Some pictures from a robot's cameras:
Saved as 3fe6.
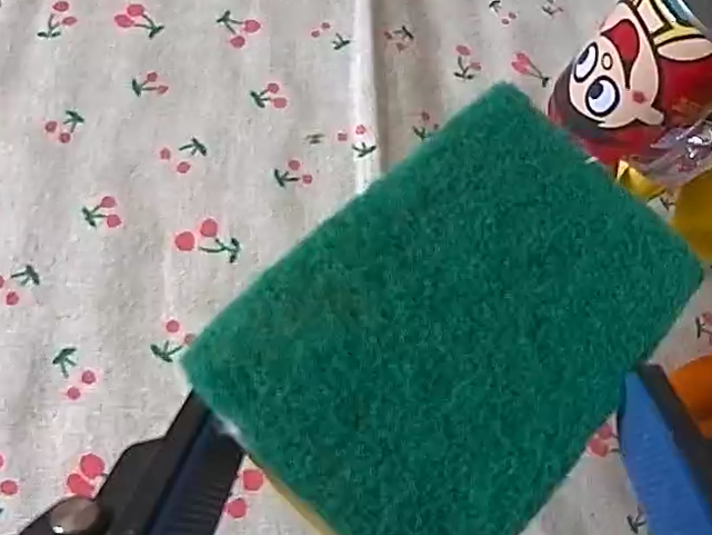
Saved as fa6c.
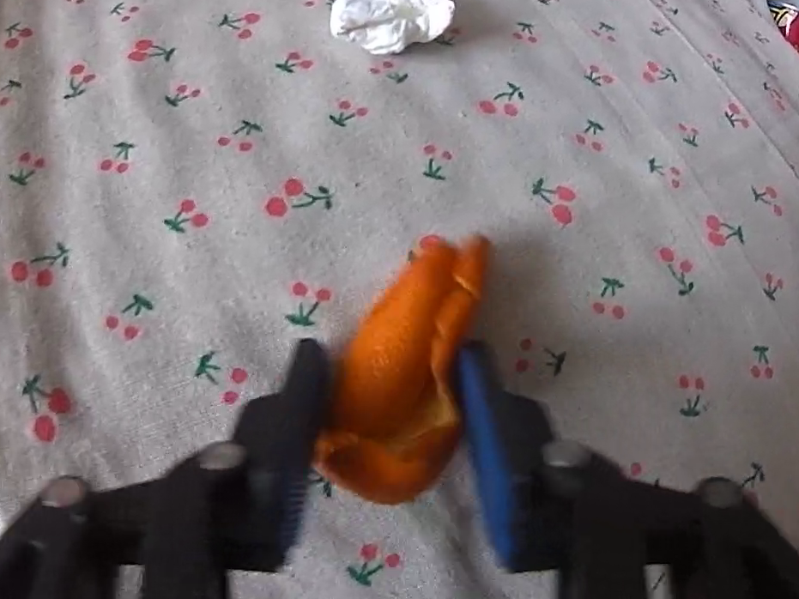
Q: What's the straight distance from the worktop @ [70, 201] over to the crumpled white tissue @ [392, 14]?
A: 12.0cm
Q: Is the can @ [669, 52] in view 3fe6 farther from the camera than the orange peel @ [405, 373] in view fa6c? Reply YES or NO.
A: YES
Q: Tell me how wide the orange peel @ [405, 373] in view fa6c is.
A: 2.4cm
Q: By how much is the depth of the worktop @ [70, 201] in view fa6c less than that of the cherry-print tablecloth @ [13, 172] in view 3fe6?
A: 3.9cm
